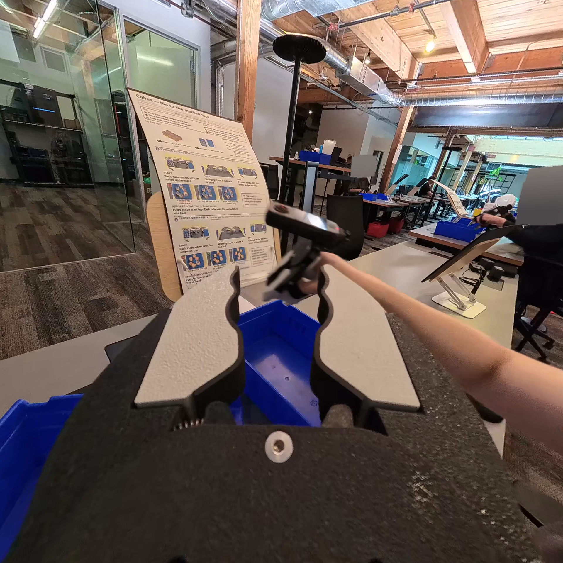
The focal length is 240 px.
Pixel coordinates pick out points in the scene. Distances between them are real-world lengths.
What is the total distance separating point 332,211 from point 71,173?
576.2 centimetres

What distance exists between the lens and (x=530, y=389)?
0.996ft

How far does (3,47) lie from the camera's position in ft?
11.659

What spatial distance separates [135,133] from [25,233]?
5.918 feet

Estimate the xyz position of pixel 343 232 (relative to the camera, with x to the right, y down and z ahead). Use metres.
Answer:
(0.092, -0.072, 0.350)

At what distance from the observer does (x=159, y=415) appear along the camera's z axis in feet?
0.191

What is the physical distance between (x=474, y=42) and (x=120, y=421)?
612.7cm

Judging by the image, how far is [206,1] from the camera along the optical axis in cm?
237.4

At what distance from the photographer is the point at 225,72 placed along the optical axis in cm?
412.0

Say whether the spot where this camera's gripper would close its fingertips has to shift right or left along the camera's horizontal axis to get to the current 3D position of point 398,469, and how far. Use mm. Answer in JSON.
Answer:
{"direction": "right", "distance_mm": 24}

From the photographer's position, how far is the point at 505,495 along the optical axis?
0.153ft

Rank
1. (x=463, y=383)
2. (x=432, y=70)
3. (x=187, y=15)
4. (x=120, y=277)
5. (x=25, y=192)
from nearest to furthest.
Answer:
(x=463, y=383) < (x=120, y=277) < (x=187, y=15) < (x=25, y=192) < (x=432, y=70)

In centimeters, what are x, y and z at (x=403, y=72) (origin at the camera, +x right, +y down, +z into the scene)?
(246.5, -423.7, 479.0)

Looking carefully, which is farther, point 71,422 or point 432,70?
point 432,70

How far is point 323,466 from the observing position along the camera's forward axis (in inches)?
1.83

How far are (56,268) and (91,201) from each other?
299.7 centimetres

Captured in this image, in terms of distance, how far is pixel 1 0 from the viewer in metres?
3.320

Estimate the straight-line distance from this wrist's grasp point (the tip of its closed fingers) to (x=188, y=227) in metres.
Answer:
0.421

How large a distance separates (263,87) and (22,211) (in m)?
4.767

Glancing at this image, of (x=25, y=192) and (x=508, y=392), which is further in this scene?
(x=25, y=192)

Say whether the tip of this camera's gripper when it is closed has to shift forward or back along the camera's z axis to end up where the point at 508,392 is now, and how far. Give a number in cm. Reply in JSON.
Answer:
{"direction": "forward", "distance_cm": 17.2}

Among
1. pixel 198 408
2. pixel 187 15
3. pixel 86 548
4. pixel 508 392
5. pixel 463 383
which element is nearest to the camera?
pixel 86 548

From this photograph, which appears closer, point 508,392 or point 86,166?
point 508,392

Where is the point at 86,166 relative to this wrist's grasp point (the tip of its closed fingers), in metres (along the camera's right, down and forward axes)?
(-3.960, -2.319, 4.642)

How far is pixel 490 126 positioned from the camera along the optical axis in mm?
4914

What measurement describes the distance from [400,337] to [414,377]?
1.6 cm

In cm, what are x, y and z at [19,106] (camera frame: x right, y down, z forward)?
(-434.1, -290.1, 391.8)
